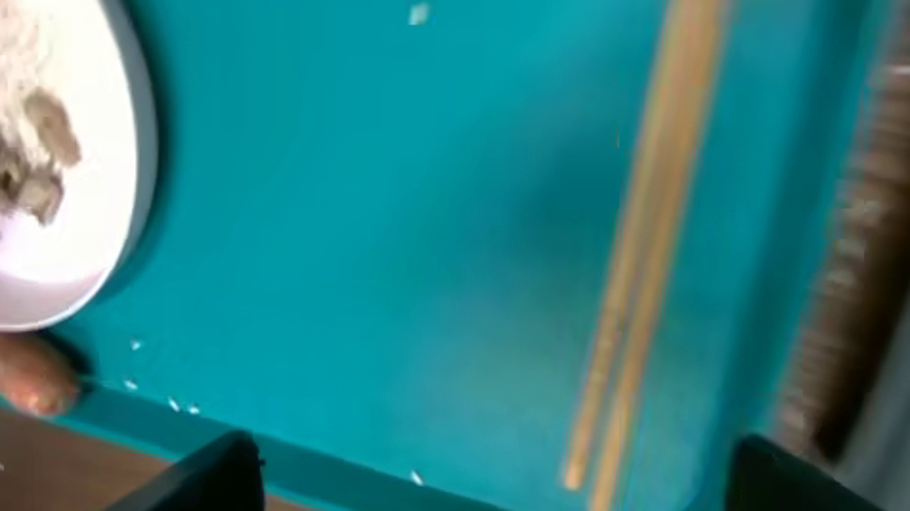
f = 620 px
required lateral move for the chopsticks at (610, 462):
right
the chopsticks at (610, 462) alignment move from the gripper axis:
right: 42 mm, then down: 91 mm
